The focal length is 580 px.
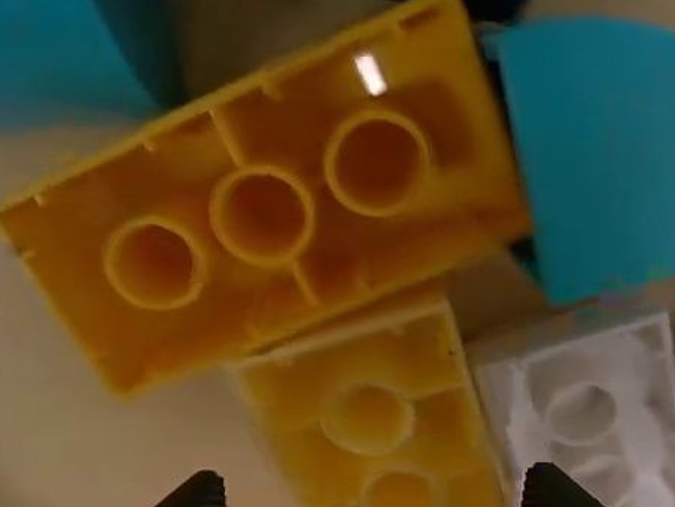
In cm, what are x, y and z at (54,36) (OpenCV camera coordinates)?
(-3.3, -2.6, 7.2)

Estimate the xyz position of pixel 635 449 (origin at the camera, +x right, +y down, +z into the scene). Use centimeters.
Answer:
(5.5, 3.6, 10.2)

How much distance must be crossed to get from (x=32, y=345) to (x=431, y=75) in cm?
9.2

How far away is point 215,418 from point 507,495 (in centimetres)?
6.0

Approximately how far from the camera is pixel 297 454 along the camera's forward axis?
9.4 cm

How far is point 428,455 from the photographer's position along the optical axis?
9.3 centimetres

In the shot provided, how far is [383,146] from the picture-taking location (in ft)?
0.266

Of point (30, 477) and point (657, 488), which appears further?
point (30, 477)

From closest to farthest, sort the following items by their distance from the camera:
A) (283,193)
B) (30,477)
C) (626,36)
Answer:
(626,36) → (283,193) → (30,477)

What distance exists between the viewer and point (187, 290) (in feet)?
0.293

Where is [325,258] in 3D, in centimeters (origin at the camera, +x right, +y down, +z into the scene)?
(-0.2, 0.1, 8.8)

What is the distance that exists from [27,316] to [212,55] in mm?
62

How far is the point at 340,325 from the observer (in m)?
0.090

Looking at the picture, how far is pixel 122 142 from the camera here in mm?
80

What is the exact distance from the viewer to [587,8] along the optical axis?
92mm

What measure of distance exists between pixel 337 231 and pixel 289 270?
0.034ft

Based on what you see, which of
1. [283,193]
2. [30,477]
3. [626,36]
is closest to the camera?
[626,36]

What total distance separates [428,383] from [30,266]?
60 mm

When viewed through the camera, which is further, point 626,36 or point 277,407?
point 277,407

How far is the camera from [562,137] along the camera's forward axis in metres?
0.067

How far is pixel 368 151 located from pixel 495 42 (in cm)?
2.3

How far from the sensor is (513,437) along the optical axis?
0.335 feet
